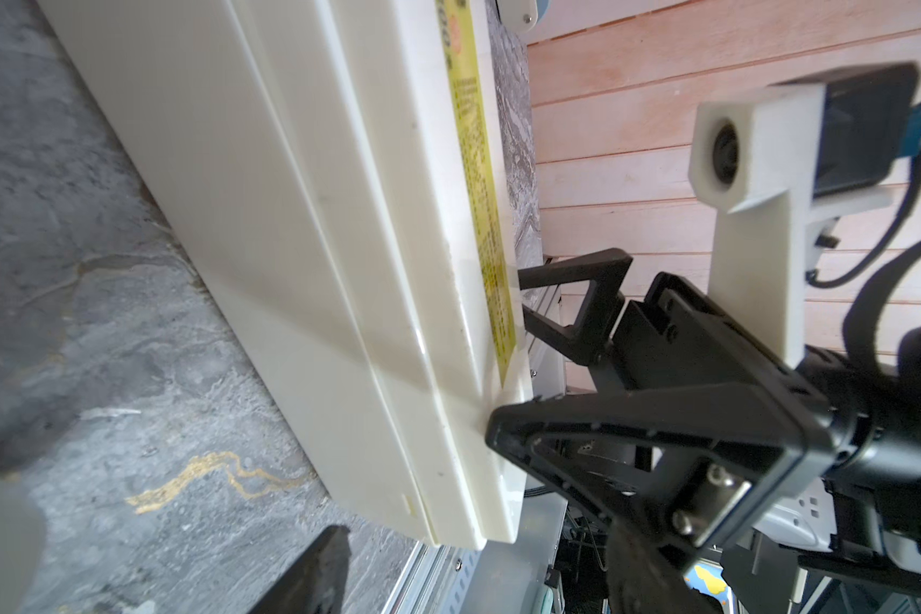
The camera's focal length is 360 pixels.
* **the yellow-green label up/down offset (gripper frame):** up by 11.1 cm
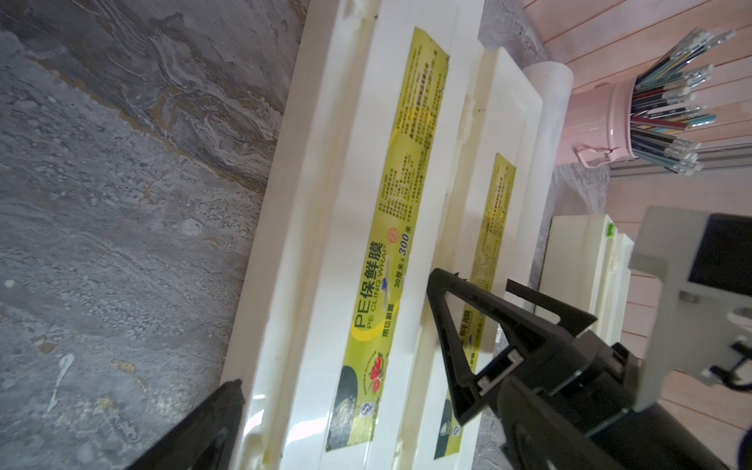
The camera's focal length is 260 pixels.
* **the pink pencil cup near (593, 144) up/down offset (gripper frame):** up by 3.8 cm
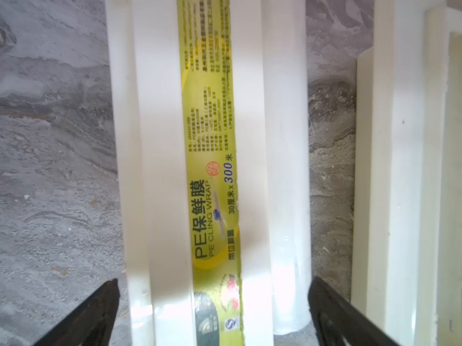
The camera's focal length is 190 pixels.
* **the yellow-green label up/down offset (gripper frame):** up by 10.0 cm
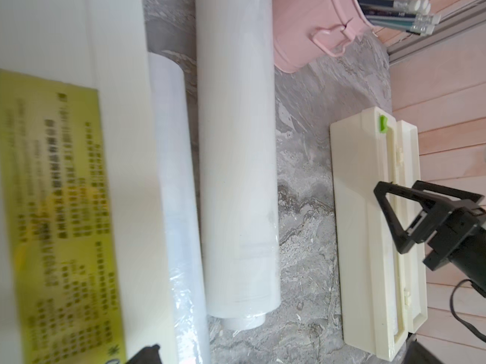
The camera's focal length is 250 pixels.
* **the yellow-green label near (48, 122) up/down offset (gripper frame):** up by 7.5 cm
